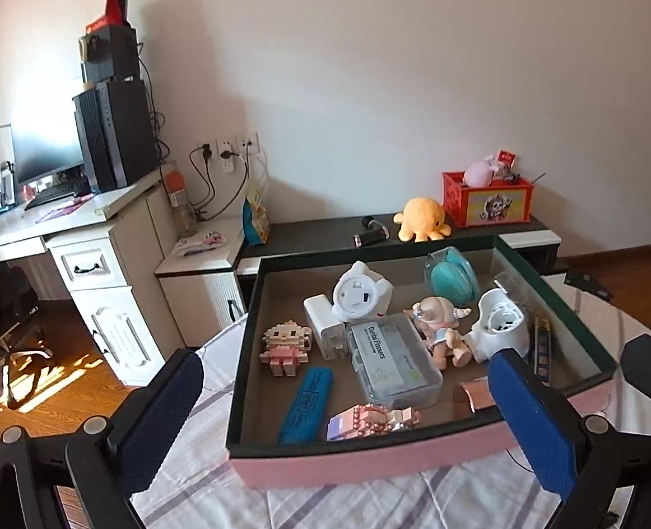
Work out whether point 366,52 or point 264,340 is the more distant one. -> point 366,52
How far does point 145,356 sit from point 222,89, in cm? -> approximately 102.8 centimetres
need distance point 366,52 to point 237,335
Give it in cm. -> approximately 117.4 centimetres
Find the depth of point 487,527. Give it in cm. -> approximately 15.4 centimetres
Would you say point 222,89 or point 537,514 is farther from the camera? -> point 222,89
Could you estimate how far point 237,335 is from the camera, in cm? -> approximately 35.3 centimetres
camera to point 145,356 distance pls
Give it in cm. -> approximately 109.4 centimetres
